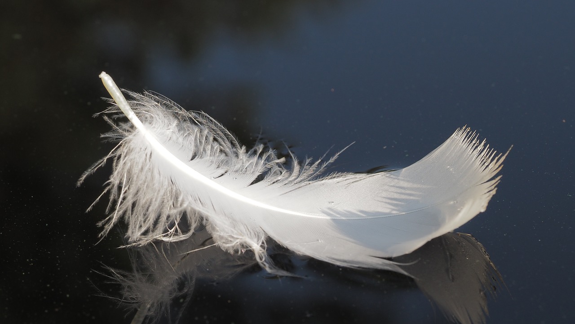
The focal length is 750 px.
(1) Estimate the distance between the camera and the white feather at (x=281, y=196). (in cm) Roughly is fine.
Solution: About 16 cm
